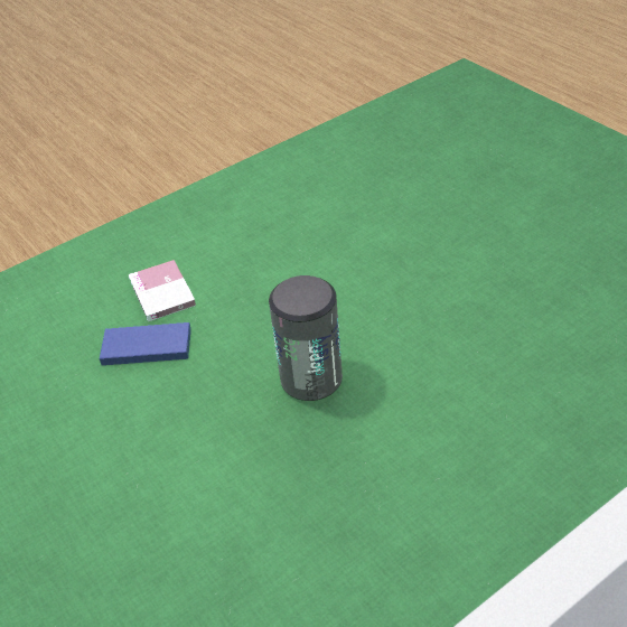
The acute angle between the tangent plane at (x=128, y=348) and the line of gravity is 90 degrees.
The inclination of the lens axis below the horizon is 43 degrees.
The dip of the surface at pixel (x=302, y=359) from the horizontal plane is 90 degrees.
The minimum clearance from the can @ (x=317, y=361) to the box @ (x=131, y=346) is 10.9 cm.
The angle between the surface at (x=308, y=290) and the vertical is 90 degrees.
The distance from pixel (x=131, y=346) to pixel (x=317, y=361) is 23.1 cm.
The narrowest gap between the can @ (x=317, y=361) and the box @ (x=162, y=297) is 15.3 cm.
